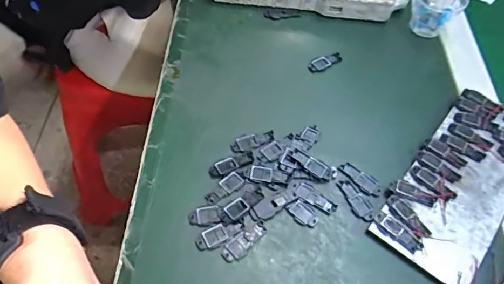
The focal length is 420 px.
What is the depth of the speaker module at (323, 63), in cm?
43.5
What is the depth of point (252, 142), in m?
0.37
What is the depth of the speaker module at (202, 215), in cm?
32.6
